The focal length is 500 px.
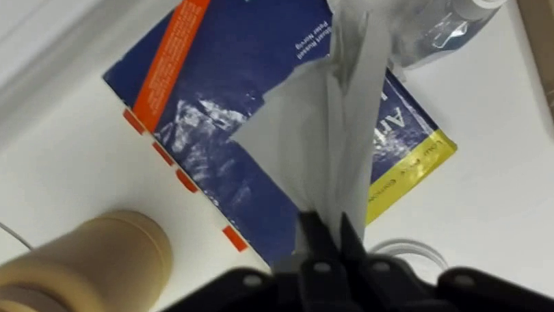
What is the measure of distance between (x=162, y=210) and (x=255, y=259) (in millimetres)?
99

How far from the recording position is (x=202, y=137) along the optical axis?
16.46 inches

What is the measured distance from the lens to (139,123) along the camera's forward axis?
0.442 metres

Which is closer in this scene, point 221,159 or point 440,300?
point 440,300

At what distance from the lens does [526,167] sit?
0.469 meters

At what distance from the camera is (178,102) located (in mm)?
416

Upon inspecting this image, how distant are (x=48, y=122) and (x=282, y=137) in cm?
35.8

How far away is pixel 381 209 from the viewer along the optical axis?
421mm

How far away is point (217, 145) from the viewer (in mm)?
419

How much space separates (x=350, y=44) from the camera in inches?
6.85

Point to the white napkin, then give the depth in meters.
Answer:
(295, 134), 0.169 meters

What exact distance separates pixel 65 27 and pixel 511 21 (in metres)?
0.366

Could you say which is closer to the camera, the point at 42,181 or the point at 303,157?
the point at 303,157

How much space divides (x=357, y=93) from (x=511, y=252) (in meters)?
0.375

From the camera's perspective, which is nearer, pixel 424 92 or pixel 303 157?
pixel 303 157

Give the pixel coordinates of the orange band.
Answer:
(178, 46)

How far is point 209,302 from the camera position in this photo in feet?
0.357

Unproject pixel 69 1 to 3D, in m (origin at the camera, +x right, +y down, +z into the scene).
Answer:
(-0.139, -0.104, 0.333)

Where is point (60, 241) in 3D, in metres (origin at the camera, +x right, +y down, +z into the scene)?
(-0.146, 0.057, 0.324)
